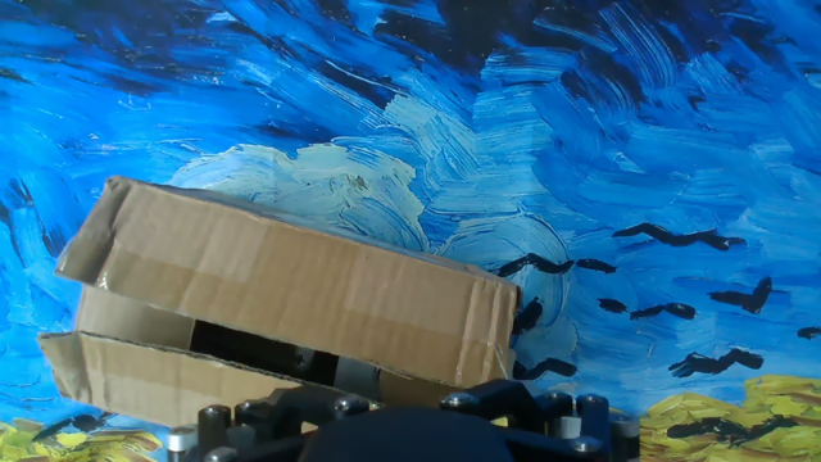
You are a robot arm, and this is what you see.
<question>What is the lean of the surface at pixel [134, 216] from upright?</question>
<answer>approximately 61 degrees</answer>
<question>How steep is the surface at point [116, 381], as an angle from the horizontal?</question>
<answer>approximately 37 degrees</answer>
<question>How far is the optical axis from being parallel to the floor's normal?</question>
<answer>approximately 1 degree</answer>
